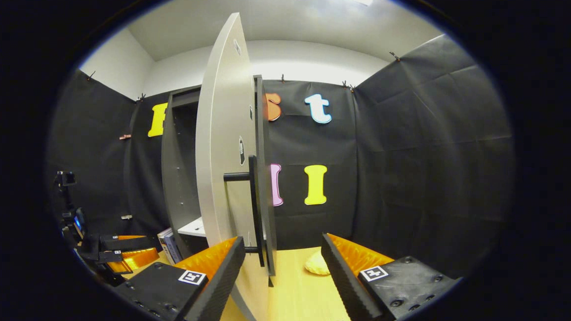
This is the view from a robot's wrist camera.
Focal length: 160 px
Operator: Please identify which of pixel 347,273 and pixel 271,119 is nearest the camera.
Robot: Pixel 347,273, I think.
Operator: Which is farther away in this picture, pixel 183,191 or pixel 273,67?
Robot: Pixel 273,67 is the more distant one.
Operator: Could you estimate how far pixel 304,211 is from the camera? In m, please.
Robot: Maybe 0.982 meters.
